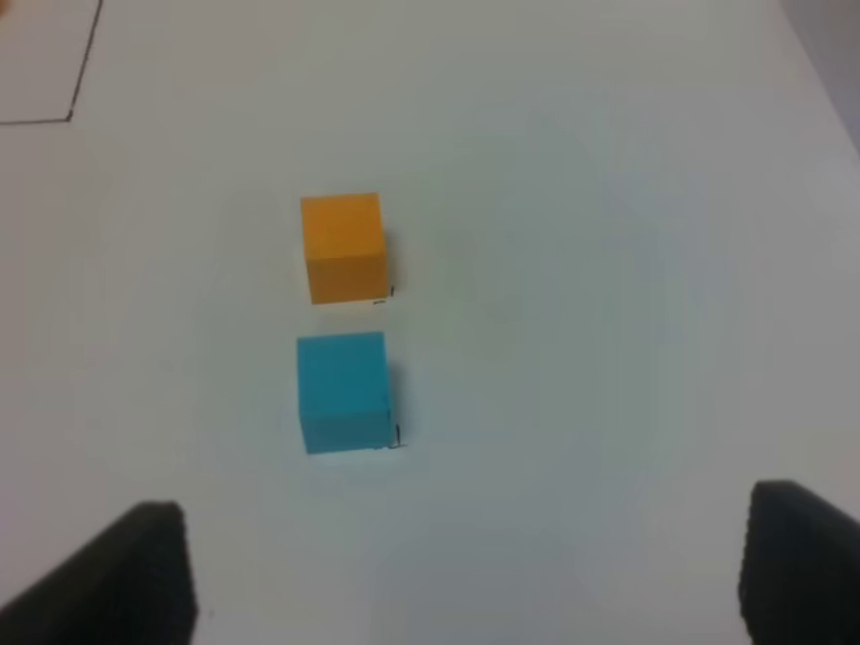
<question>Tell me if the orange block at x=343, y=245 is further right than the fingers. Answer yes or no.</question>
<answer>No.</answer>
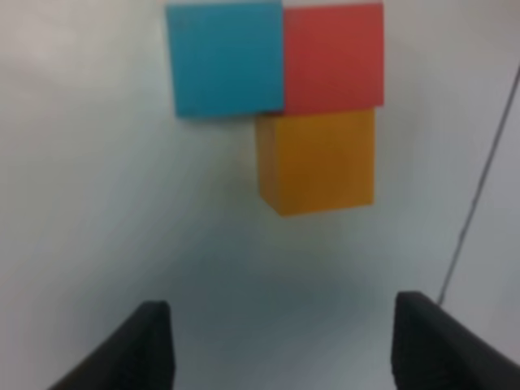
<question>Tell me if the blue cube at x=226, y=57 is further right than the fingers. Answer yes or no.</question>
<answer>No.</answer>
